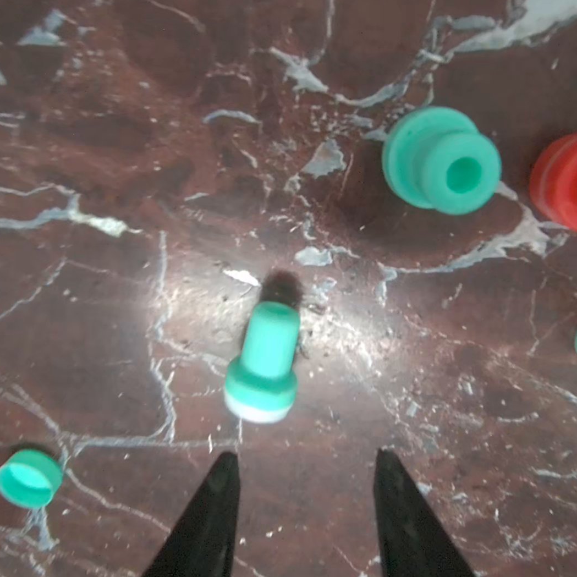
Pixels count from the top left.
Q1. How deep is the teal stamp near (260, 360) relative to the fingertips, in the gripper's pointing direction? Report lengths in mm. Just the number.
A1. 37

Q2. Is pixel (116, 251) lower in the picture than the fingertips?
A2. no

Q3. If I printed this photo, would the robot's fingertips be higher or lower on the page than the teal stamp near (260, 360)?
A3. lower

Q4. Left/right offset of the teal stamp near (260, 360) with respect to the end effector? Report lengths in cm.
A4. left: 1.6

